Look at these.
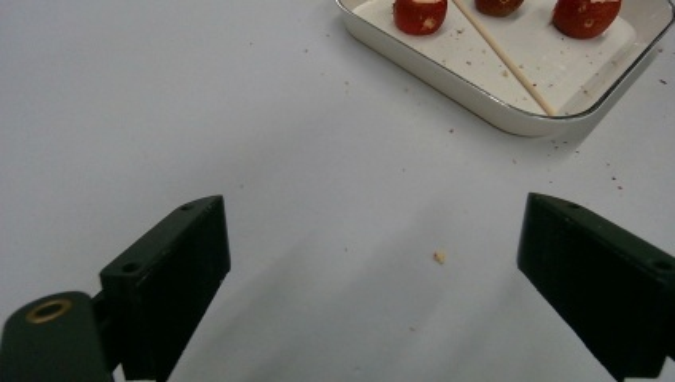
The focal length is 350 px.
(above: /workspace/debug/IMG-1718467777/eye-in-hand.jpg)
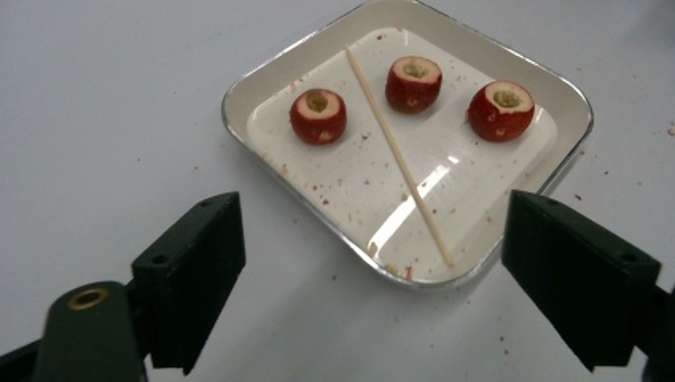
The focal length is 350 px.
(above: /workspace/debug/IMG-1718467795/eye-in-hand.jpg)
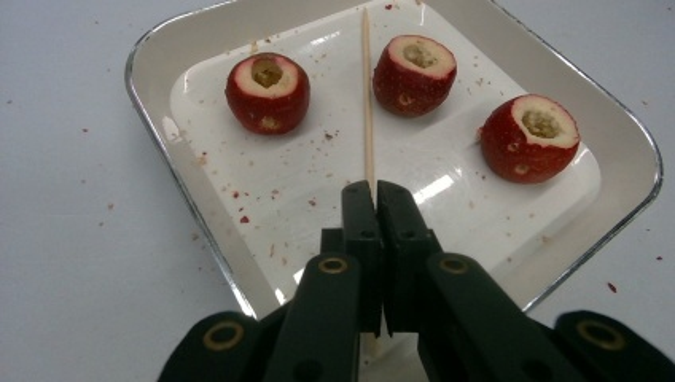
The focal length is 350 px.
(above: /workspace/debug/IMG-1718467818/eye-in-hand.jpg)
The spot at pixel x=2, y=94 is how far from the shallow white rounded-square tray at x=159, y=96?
Approx. 6.1 cm
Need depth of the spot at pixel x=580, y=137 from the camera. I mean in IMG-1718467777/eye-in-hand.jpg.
Approx. 16.2 cm
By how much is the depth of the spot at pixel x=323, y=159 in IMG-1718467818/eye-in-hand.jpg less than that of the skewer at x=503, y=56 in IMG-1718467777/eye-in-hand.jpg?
6.3 cm
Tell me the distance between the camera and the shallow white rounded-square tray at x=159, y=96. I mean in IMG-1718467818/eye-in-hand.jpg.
Approx. 12.8 cm
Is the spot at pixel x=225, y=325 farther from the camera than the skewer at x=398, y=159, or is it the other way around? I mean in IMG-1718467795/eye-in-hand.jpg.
The skewer at x=398, y=159
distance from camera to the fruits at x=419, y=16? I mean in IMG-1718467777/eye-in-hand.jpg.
Approx. 18.6 cm
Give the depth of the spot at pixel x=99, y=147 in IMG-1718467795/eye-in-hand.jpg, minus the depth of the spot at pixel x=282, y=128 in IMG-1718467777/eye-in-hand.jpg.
2.5 cm
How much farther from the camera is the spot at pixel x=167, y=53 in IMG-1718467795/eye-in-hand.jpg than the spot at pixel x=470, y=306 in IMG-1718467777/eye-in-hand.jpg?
10.6 cm
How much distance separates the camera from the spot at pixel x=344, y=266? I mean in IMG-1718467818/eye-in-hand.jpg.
Approx. 6.8 cm
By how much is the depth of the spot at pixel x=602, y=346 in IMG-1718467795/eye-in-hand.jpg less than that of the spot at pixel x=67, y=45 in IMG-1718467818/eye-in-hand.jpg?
7.9 cm
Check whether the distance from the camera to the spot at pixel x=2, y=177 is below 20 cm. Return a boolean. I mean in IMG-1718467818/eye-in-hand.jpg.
True
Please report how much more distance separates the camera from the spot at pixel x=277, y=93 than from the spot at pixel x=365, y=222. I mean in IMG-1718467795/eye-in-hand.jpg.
Approx. 4.2 cm
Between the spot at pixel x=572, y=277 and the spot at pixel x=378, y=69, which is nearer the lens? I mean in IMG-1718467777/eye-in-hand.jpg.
The spot at pixel x=572, y=277
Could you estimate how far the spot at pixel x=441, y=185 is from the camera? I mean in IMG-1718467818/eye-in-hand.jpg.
Approx. 12.5 cm
